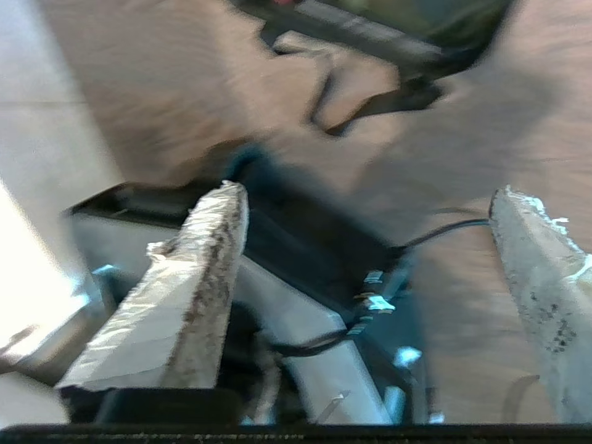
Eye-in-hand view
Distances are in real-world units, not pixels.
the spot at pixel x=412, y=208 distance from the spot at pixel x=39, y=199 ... 921mm.
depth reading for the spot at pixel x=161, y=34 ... 605mm.
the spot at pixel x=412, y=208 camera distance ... 575mm.
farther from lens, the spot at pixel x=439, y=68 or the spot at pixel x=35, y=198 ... The spot at pixel x=35, y=198.
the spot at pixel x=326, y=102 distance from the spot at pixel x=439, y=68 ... 252mm.
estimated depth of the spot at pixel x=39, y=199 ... 1038mm.
